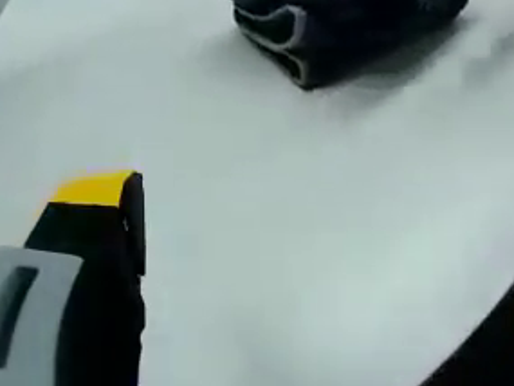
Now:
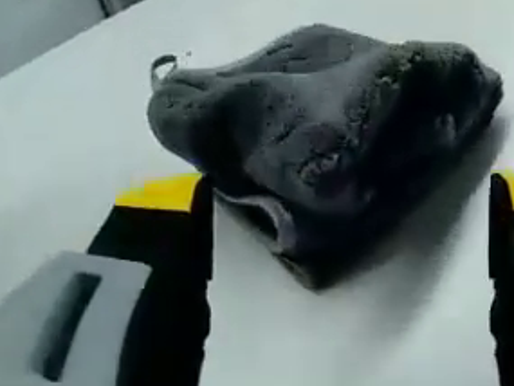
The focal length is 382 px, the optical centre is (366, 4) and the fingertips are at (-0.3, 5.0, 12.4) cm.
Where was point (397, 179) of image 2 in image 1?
[382, 16]
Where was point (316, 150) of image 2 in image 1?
out of view
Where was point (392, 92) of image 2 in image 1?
out of view
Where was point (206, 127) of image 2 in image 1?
out of view
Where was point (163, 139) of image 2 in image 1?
out of view
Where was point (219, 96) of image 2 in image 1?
out of view
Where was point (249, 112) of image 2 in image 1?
out of view
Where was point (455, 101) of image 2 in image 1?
out of view
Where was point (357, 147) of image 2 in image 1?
out of view
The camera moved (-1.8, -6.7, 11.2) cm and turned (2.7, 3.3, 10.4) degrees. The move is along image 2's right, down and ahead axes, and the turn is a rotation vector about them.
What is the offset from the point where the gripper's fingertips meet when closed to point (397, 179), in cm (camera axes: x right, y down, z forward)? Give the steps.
Same point in image 1: (382, 16)
Lens distortion: too large to triangulate
Estimated depth ≈ 18.0 cm
Right of the camera ≈ 1.6 cm
Down from the camera ≈ 9.0 cm
Offset = (right, down, depth) - fingertips = (1.6, 9.0, 18.0) - (-0.3, 5.0, 12.4) = (1.9, 4.0, 5.6) cm
Would the fingertips close on that exact spot? no
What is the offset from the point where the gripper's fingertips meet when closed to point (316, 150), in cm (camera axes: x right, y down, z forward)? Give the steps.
Same point in image 1: out of view, so can't triangulate
Estimated depth ≈ 14.0 cm
Right of the camera ≈ -1.9 cm
Down from the camera ≈ 5.7 cm
Offset = (right, down, depth) - fingertips = (-1.9, 5.7, 14.0) - (-0.3, 5.0, 12.4) = (-1.6, 0.7, 1.6) cm
Would the fingertips close on that exact spot? no
